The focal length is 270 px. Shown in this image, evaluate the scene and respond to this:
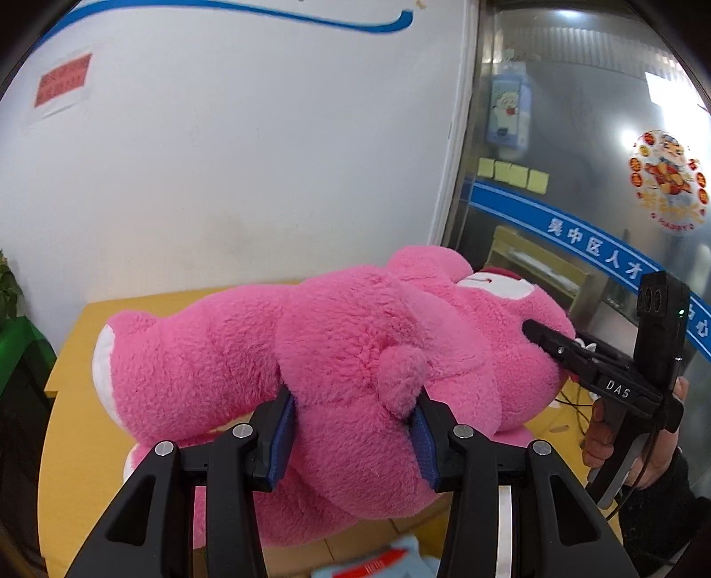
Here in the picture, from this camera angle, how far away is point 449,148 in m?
0.872

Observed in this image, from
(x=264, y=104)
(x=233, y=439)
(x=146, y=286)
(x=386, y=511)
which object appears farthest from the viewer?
(x=146, y=286)

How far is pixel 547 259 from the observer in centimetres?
72.9

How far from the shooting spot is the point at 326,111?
2.123 ft

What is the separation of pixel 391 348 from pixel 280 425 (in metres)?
0.052

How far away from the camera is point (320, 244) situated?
879mm

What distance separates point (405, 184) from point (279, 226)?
18.31 inches

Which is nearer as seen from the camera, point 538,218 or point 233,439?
point 233,439

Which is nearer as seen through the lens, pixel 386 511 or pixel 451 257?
pixel 386 511

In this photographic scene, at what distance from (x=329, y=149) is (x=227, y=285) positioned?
0.530 meters

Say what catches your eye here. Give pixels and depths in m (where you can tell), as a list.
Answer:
- big pink plush bear (338,365): 0.104 m
- glass partition (600,200)
- light blue plush (382,565)
- yellow table (76,445)

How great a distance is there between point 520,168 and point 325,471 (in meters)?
1.054

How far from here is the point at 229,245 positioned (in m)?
0.750

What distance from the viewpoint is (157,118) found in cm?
45.4

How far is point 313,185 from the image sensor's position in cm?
76.4

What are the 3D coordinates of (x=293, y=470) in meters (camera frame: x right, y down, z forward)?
(-0.026, 0.074, 0.105)

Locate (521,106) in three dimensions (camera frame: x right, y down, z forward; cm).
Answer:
(62.6, -73.3, 64.7)

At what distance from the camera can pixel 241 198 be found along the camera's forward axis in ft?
2.274
